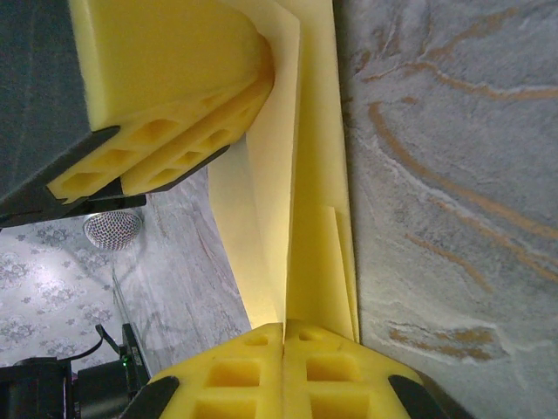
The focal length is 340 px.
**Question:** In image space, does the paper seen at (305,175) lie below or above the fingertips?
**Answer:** above

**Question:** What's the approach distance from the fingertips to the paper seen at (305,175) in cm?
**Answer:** approx. 1.7 cm

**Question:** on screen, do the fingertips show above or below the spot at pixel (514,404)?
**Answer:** above

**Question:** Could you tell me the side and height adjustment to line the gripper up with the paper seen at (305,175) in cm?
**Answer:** right 0.6 cm / up 4.1 cm

